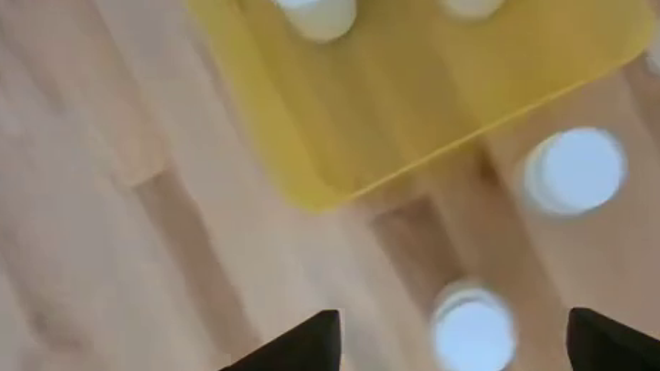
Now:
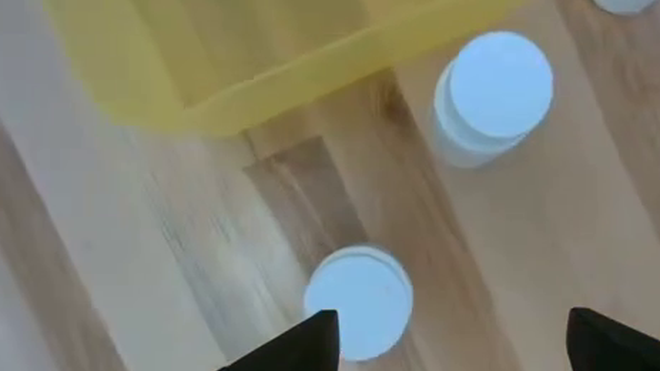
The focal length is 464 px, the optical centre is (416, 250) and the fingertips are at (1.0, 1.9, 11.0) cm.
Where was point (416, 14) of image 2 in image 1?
[514, 120]
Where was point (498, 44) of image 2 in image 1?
[576, 143]
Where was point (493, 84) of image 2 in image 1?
[575, 171]
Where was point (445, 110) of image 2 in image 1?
[535, 183]
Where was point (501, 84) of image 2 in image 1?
[581, 171]
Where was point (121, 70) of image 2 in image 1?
[287, 163]
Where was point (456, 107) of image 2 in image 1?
[545, 183]
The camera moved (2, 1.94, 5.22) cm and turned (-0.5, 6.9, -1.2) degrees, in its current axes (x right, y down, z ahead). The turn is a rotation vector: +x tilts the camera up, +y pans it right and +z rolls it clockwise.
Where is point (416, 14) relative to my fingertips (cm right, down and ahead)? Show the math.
Match in image 1: (514, 120)
Lens distortion: small
Without the rotation = (514, 120) rotated by (0.5, -6.9, 1.2) degrees = (460, 119)
Shift in y = 119 - 14 = 105 px
Pixels from centre = 119 - 250 = -131 px
Depth = (focal length * move down - pixels from centre * move ahead) / shift = (464 * 1.94 - (-131) * 5.22) / 105 = (900.16 - (-683.82)) / 105 = 1583.98 / 105 = 15.1 cm
Right of the camera = (x - centre x) * depth / focal length = (416 - 416) * 15.1 / 464 = 0.0 cm
Down from the camera = (y - centre y) * depth / focal length = (14 - 250) * 15.1 / 464 = -7.7 cm
Offset = (right, down, depth) - fingertips = (0.0, -7.7, 15.1) - (1.0, 1.9, 11.0) = (-1.0, -9.6, 4.1) cm
Would the fingertips close on that exact spot? no
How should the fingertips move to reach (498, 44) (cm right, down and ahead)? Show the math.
Match in image 1: (576, 143)
Lens distortion: small
Without the rotation = (576, 143) rotated by (0.5, -6.9, 1.2) degrees = (518, 145)
Shift in y = 145 - 44 = 101 px
Pixels from centre = 145 - 250 = -105 px
Depth = (focal length * move down - pixels from centre * move ahead) / shift = (464 * 1.94 - (-105) * 5.22) / 101 = (900.16 - (-548.1)) / 101 = 1448.26 / 101 = 14.3 cm
Right of the camera = (x - centre x) * depth / focal length = (498 - 416) * 14.3 / 464 = 2.5 cm
Down from the camera = (y - centre y) * depth / focal length = (44 - 250) * 14.3 / 464 = -6.3 cm
Offset = (right, down, depth) - fingertips = (2.5, -6.3, 14.3) - (1.0, 1.9, 11.0) = (1.5, -8.2, 3.3) cm
Would the fingertips close on that exact spot? no
